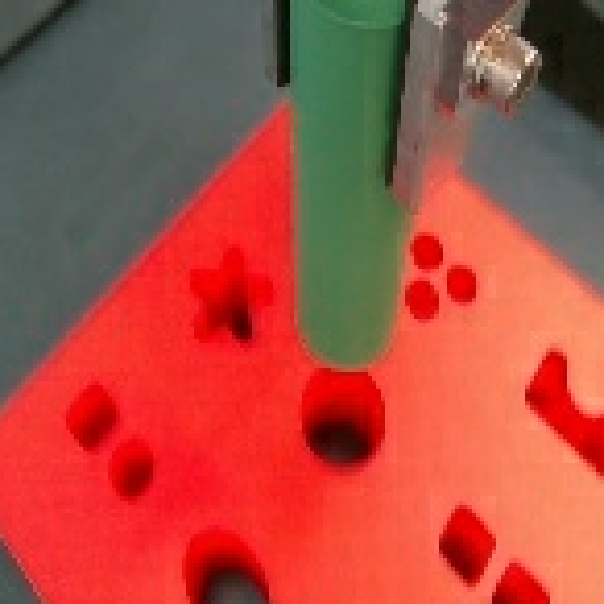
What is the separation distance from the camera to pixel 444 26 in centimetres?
10.3

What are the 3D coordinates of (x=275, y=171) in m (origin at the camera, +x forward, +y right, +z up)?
(0.319, -0.013, 0.049)

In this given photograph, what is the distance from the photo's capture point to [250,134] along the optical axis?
39.2 cm

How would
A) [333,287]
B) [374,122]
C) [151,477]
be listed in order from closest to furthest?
[374,122] < [333,287] < [151,477]

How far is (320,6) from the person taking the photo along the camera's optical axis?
0.114 m

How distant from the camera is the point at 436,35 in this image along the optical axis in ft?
0.341

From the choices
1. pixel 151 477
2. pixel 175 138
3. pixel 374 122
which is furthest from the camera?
pixel 175 138

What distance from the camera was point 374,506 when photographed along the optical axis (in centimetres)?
26.0

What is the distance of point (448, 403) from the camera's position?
27.5 cm

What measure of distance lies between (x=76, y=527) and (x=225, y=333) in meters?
0.082

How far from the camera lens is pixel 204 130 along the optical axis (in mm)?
393

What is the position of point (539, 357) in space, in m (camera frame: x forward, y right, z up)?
(0.283, 0.104, -0.018)

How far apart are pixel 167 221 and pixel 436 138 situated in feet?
0.867

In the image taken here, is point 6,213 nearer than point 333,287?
No

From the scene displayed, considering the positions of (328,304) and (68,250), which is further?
(68,250)

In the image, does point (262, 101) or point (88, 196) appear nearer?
point (88, 196)

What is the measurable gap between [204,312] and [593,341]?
0.571 ft

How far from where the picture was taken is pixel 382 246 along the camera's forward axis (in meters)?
0.155

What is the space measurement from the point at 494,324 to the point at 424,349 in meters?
0.034

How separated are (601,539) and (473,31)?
20.4cm

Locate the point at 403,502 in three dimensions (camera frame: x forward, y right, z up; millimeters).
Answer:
(260, 40, -59)

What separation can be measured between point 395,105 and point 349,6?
0.064 ft

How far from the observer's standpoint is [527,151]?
1.277ft
